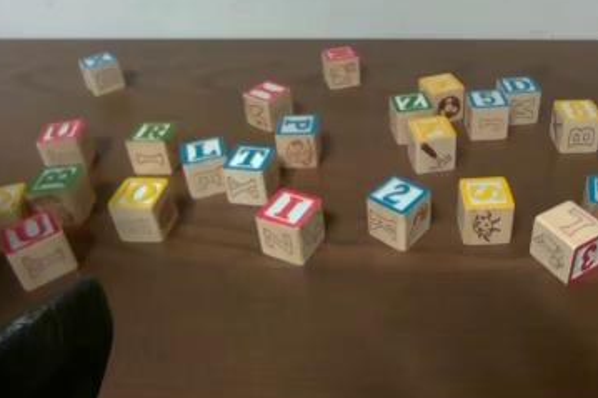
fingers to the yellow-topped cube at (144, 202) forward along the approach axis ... 21.4 centimeters
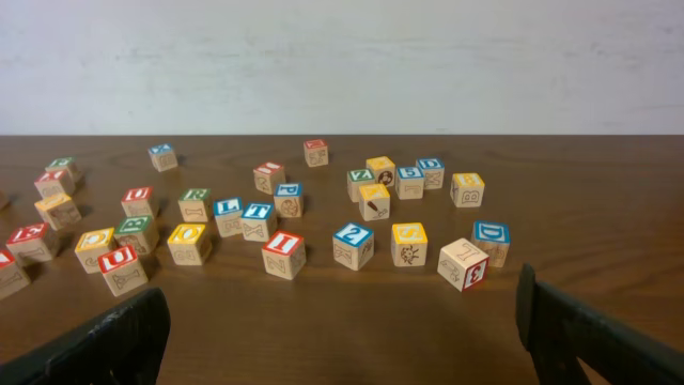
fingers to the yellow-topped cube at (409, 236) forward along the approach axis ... 20.8 centimeters
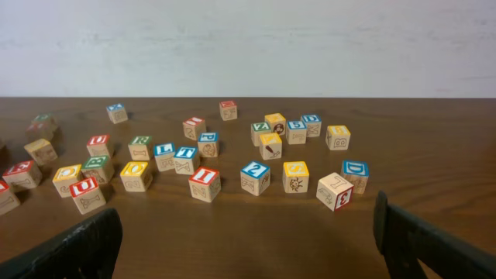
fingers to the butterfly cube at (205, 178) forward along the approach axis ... 19.9 centimeters
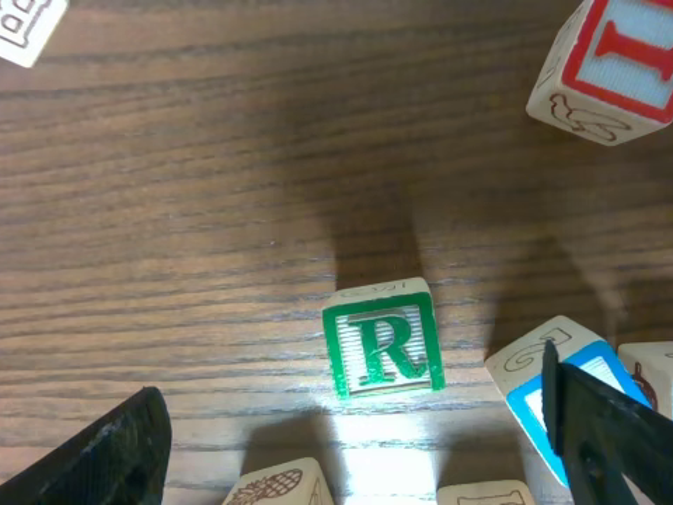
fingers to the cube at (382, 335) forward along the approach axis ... 3.0 centimeters
